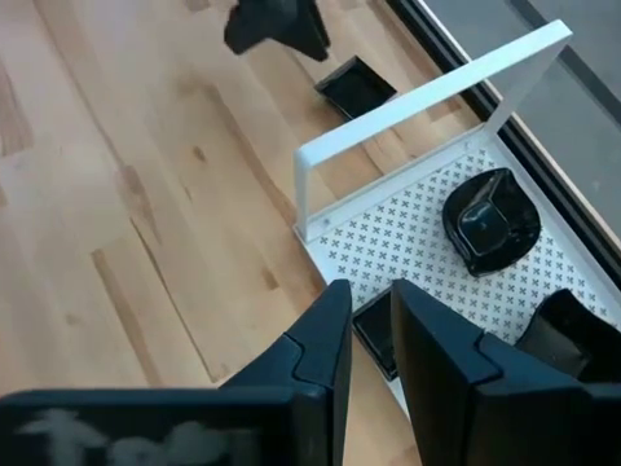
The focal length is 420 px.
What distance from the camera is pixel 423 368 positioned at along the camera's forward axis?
0.08 meters

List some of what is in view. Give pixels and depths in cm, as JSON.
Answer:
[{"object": "white tray", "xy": [401, 240], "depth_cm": 39.5}, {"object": "round plate", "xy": [490, 221], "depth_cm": 37.3}]

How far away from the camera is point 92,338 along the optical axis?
36.5cm

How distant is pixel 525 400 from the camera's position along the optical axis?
0.147 ft

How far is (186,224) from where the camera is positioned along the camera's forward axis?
1.309 feet

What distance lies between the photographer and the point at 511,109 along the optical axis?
382 millimetres

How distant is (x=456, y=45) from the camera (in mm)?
459

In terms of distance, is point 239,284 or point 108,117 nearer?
point 239,284

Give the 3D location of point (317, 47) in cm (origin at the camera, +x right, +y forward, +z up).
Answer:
(0.7, 38.9, 17.2)

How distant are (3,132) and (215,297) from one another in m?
0.27

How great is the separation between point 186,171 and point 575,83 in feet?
5.43

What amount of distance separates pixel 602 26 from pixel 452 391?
2115 millimetres

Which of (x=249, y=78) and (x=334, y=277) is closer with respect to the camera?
(x=334, y=277)

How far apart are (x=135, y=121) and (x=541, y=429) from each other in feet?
1.50

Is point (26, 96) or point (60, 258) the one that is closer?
point (60, 258)

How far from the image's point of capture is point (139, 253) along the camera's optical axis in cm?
39.0

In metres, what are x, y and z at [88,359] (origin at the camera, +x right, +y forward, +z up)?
(-0.182, 0.360, -0.104)

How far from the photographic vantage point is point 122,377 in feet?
1.16
